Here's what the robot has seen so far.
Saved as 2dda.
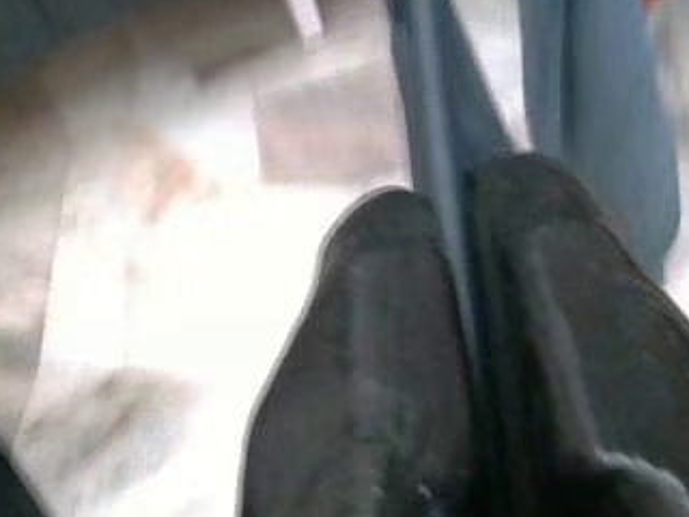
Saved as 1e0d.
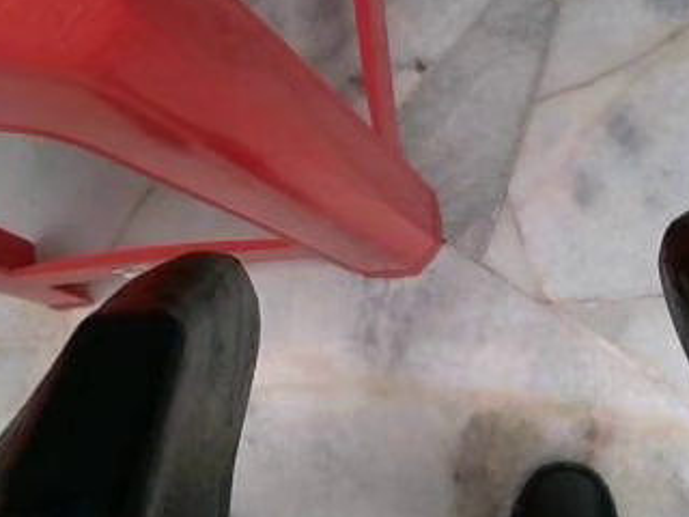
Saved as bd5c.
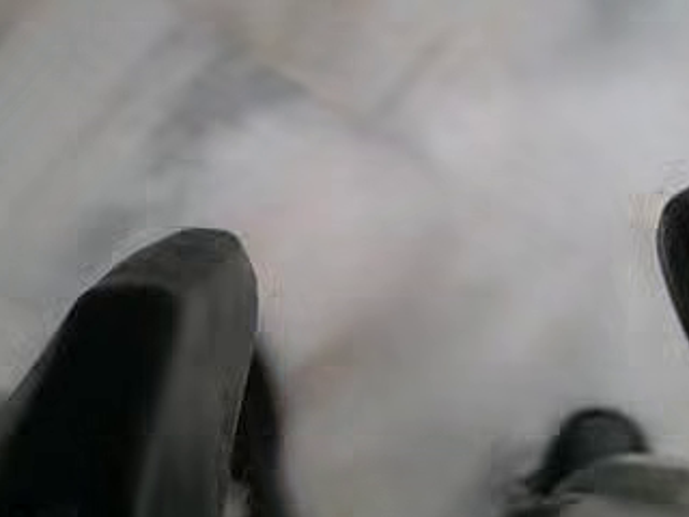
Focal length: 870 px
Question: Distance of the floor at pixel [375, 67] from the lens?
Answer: It's about 0.644m away.

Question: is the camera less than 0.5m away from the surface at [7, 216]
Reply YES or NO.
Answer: NO

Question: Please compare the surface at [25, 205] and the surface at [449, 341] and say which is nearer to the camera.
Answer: The surface at [449, 341] is in front.

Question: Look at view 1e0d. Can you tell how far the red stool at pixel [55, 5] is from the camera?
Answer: It's 0.242m away.

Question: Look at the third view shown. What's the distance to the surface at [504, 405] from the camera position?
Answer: 0.605m or so.

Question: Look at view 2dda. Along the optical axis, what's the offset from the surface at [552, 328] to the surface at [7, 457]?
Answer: 0.661m.

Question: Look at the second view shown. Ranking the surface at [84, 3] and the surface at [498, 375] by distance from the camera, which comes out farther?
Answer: The surface at [498, 375] sits farther back.

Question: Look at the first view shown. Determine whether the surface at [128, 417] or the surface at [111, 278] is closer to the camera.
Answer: The surface at [128, 417], by the look of it.

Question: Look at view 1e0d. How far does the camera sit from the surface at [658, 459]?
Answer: About 0.600m from the camera.

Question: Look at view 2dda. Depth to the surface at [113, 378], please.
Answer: It's about 1.102m away.

